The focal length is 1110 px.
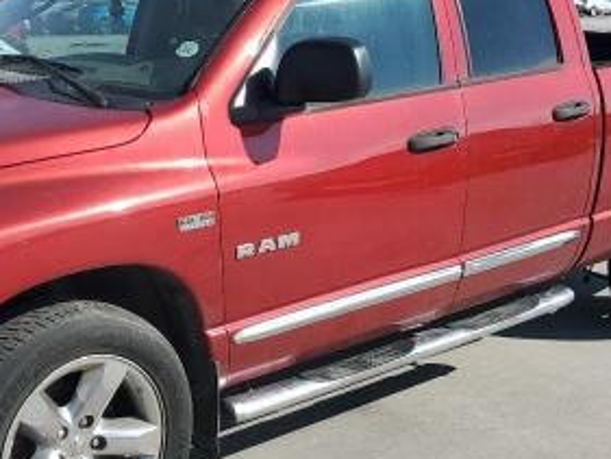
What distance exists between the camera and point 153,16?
3.71 meters

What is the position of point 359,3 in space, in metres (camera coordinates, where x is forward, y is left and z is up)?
(3.87, -0.18, 0.77)

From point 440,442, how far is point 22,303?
6.00ft

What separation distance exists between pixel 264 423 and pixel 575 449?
1.14m

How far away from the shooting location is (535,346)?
17.5 feet

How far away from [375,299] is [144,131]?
3.65 feet

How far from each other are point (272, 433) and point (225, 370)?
0.80 metres

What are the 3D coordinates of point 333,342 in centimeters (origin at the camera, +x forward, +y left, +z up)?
(379, -9, -38)

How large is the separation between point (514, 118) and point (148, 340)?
5.99ft

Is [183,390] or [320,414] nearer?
[183,390]

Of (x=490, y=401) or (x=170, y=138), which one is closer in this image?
(x=170, y=138)

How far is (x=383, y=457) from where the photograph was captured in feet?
13.1

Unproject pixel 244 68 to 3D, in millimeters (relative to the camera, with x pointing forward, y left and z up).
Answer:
(3400, 187, 489)

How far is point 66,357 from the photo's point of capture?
2881 mm

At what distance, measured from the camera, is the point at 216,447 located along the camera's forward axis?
347 centimetres

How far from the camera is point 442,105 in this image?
3989 millimetres

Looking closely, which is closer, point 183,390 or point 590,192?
point 183,390

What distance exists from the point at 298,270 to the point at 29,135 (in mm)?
995

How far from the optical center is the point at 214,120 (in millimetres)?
3288

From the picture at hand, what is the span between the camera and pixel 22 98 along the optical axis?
3.31m

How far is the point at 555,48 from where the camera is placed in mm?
4614
